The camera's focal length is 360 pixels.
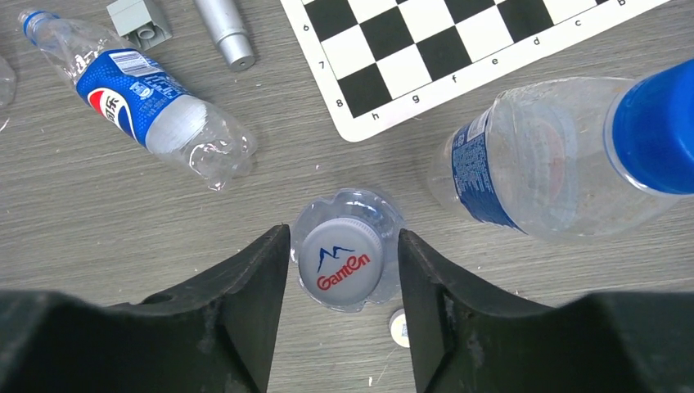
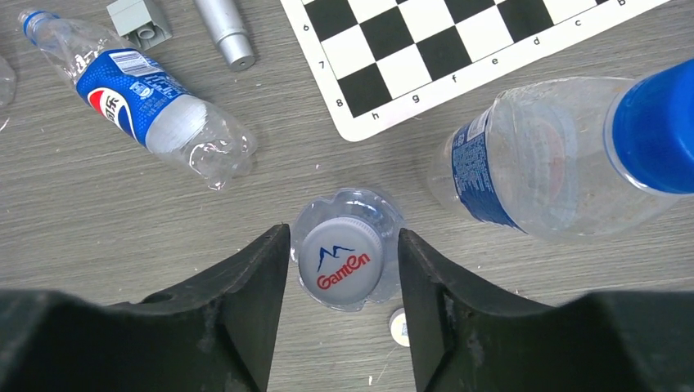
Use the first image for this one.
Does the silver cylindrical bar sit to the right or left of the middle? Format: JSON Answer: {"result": "left"}
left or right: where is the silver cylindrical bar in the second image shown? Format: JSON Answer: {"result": "left"}
